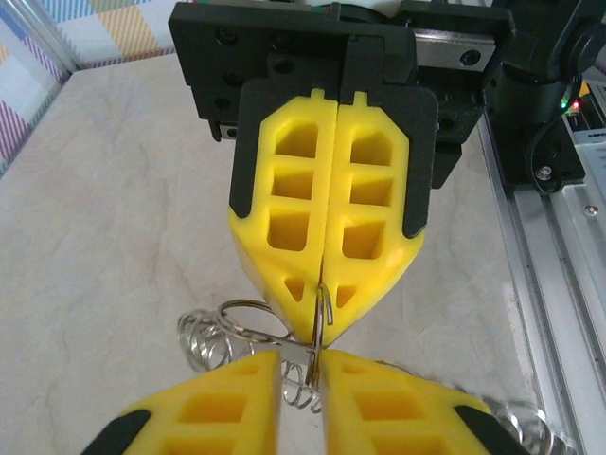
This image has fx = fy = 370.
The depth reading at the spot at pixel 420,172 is 9.4 cm.
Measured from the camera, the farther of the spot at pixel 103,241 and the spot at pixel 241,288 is the spot at pixel 103,241.
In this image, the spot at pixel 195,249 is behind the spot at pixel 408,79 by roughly 31.9 cm.
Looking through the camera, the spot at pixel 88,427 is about 33.5 cm away.
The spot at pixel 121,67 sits 70.2 cm from the camera.
